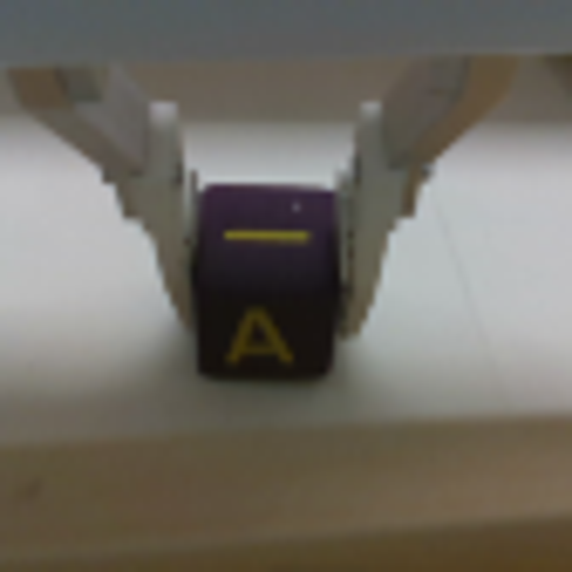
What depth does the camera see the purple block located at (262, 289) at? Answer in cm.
16.4 cm.
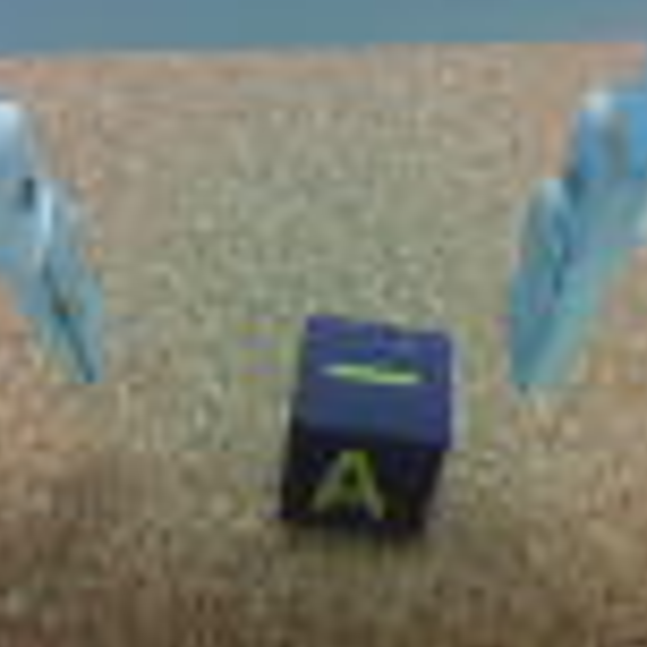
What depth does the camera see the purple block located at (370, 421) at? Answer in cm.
19.6 cm.
